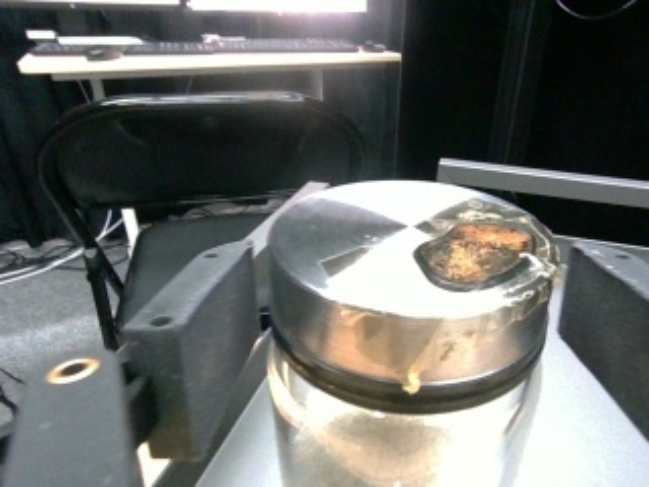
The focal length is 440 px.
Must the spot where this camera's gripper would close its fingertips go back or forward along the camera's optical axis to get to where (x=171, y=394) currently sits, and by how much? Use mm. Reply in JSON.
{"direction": "back", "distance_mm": 34}

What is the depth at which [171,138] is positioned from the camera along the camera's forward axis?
643 millimetres

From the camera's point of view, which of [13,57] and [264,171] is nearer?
[264,171]

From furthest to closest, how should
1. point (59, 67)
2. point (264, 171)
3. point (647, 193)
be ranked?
point (59, 67)
point (264, 171)
point (647, 193)

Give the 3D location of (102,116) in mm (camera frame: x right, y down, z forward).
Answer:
(-282, -162, 589)

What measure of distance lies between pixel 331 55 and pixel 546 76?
731 millimetres

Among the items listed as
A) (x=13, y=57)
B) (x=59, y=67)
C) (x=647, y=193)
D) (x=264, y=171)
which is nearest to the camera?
(x=647, y=193)

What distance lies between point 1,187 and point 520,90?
6.618ft

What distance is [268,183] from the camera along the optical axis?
0.724m

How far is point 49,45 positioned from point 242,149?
1.424 m

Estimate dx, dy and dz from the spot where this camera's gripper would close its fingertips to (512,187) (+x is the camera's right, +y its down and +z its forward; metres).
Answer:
(0.087, -0.040, 0.131)

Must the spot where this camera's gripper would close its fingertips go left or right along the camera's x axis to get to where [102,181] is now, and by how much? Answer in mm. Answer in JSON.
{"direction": "left", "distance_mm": 351}

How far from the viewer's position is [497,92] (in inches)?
44.13

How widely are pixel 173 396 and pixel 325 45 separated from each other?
5.810 ft

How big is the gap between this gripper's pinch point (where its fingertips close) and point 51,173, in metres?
0.698

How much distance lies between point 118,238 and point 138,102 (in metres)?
1.524

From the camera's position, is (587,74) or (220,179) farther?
(587,74)

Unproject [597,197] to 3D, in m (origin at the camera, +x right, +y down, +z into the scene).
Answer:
(0.149, -0.025, 0.228)

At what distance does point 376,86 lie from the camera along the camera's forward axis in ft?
6.731

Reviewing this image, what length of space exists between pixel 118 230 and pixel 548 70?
1796 mm

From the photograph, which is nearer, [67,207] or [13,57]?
[67,207]

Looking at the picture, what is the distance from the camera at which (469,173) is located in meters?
0.249

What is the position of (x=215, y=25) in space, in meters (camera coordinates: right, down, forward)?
(-0.477, -0.971, 2.006)

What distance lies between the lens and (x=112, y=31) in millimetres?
1903

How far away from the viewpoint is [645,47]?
0.869 metres

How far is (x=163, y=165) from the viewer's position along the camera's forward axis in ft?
2.225

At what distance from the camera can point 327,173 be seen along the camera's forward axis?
710mm
